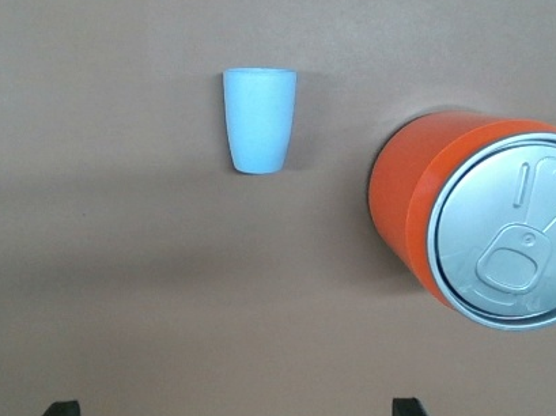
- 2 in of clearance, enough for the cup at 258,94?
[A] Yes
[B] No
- B
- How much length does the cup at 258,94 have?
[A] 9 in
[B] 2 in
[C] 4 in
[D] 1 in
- C
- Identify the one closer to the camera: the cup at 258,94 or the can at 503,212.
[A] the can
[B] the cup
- A
